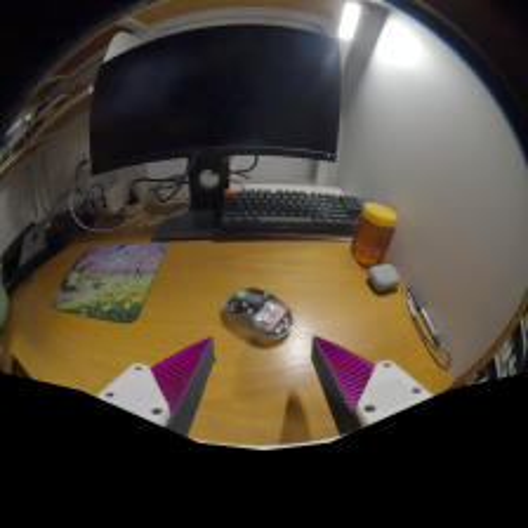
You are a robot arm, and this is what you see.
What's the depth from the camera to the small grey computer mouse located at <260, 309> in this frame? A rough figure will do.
26 cm
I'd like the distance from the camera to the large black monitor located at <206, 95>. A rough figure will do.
28 cm
